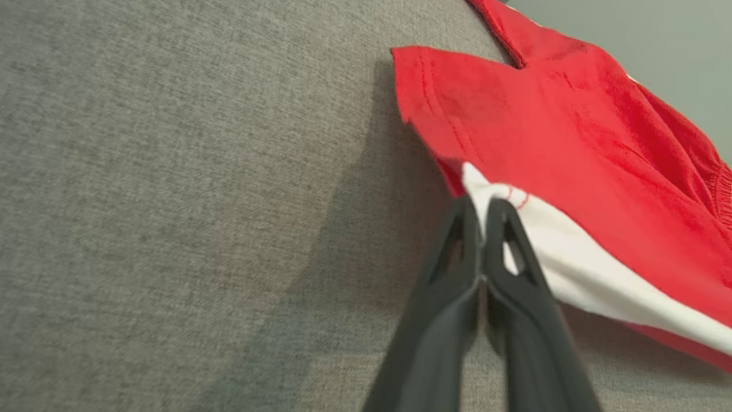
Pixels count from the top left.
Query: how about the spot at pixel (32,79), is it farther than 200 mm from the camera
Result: No
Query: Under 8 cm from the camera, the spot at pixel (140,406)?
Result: No
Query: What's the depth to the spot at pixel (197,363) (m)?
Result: 0.126
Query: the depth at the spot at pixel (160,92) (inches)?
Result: 5.8
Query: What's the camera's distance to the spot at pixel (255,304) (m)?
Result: 0.137
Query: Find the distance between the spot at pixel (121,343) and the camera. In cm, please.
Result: 12.0
